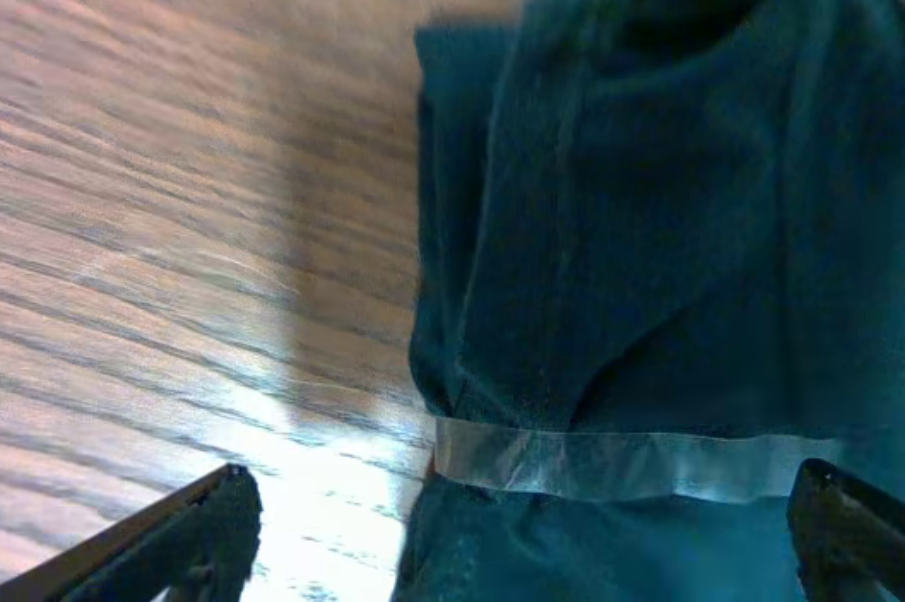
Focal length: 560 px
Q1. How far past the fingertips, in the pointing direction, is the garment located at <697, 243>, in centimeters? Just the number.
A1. 3.8

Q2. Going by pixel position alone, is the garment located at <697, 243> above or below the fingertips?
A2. above

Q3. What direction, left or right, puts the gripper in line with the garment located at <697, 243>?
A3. right

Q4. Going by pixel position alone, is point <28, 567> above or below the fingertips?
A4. below

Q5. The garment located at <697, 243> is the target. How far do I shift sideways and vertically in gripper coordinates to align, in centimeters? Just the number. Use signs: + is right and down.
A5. [3.9, -3.1]

